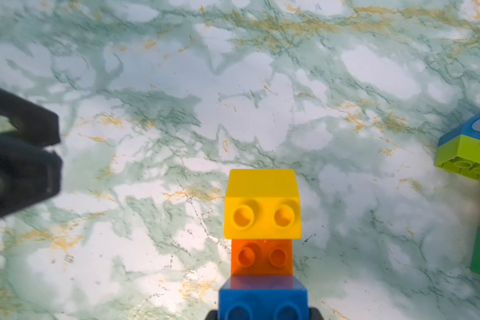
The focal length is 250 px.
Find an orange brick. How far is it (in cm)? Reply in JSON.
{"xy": [260, 257], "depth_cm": 11.1}
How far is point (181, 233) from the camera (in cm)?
23.4
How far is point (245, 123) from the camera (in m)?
0.255
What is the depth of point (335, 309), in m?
0.215
